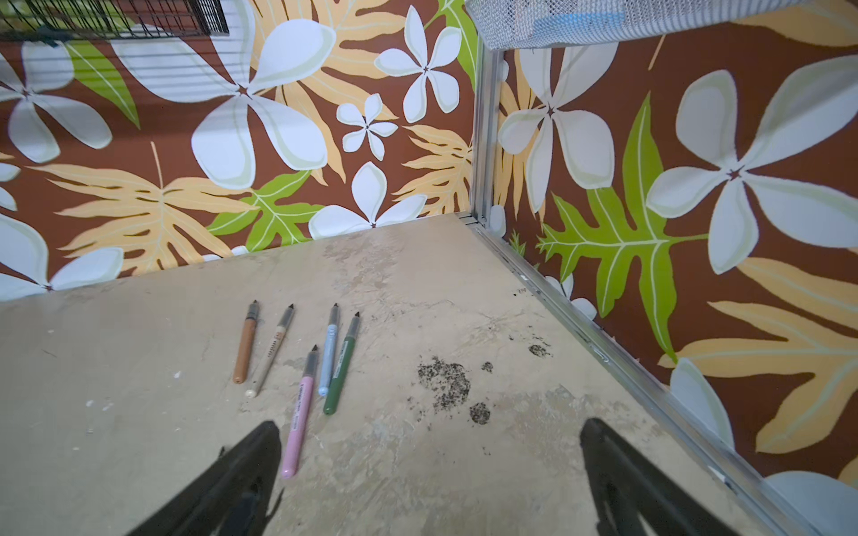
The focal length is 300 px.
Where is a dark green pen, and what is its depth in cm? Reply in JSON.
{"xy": [338, 380], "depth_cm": 28.6}
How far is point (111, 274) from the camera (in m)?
0.48
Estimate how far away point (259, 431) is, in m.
0.09
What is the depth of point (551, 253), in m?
0.47
